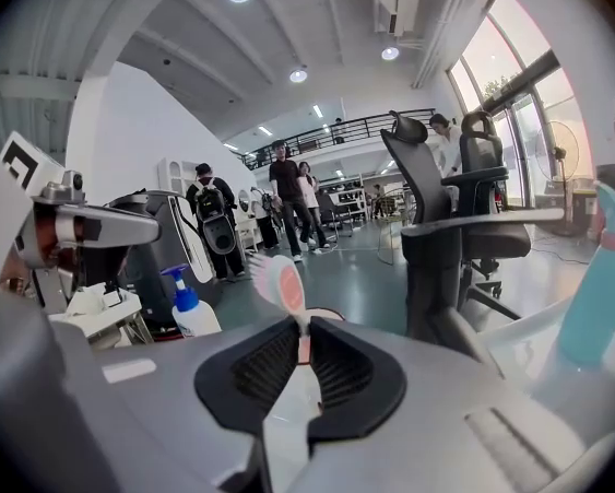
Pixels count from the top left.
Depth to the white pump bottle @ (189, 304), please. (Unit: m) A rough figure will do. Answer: 0.17 metres
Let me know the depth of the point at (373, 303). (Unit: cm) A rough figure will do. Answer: 105 centimetres
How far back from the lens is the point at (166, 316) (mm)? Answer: 871 millimetres
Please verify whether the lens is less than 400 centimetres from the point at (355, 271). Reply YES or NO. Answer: YES
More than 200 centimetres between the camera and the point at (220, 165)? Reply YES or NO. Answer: YES
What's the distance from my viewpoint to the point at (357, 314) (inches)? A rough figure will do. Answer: 39 inches
